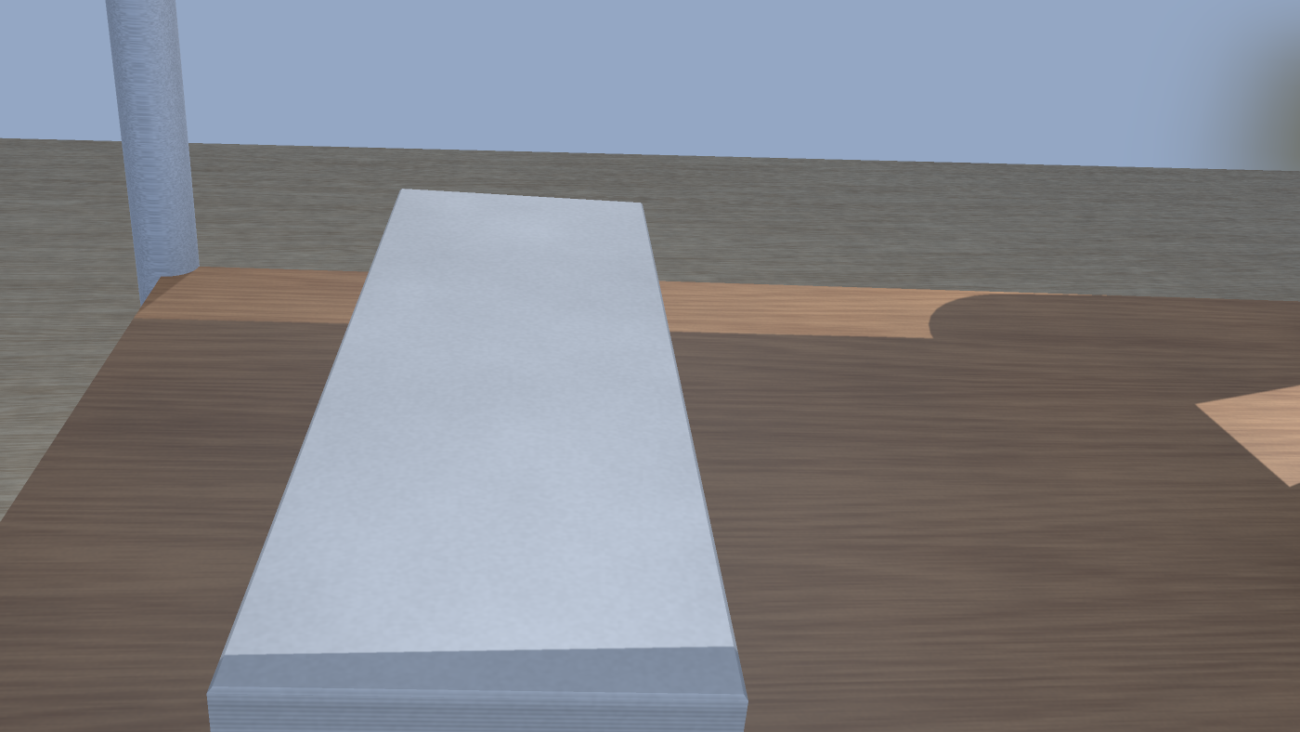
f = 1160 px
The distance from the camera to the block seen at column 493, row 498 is 127mm.
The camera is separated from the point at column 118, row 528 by 197mm.
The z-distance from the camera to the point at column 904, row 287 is 3738mm.
